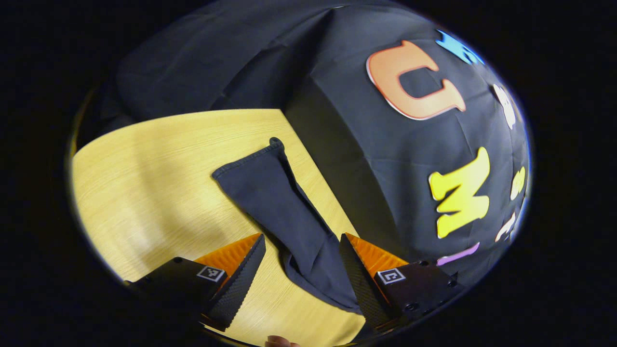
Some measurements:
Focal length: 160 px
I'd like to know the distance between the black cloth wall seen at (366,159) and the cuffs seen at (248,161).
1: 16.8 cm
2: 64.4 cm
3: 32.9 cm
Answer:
3
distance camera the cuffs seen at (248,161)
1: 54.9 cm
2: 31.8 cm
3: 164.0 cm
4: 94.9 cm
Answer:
2
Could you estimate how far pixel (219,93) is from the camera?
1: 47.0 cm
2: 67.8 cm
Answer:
1
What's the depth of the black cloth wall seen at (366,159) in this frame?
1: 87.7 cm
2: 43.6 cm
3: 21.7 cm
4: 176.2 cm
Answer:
2
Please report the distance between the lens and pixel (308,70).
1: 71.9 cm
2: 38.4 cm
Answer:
2
